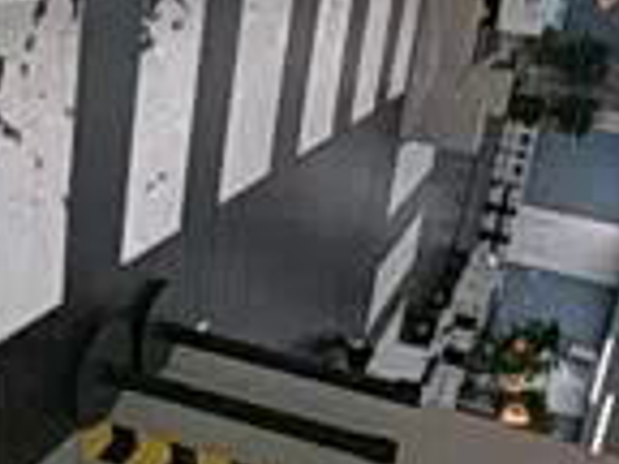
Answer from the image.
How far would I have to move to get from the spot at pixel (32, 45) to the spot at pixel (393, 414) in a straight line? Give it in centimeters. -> 181.2 cm
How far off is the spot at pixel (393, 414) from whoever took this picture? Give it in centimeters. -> 318.9 cm
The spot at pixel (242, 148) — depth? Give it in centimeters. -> 346.4 cm
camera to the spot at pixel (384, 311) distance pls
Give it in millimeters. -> 8078 mm
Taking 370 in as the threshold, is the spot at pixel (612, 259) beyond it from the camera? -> yes
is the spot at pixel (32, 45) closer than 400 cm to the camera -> yes
